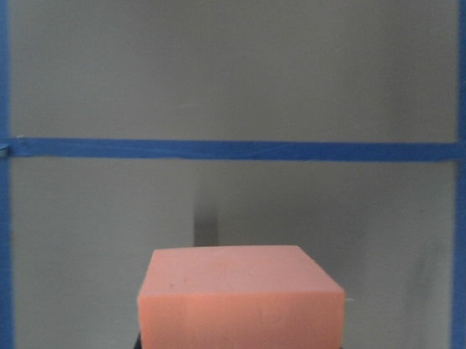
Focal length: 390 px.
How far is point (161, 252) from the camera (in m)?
0.16
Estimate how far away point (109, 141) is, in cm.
20.5
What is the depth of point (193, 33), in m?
0.20
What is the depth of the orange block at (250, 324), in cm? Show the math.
True span ≈ 6.1 cm
Opposite edges: (140, 324), (341, 324)
Span in pixels = 341 - 140 = 201 px
Distance = focal length * true span / span in pixels = 390 * 6.1 / 201 = 11.8 cm
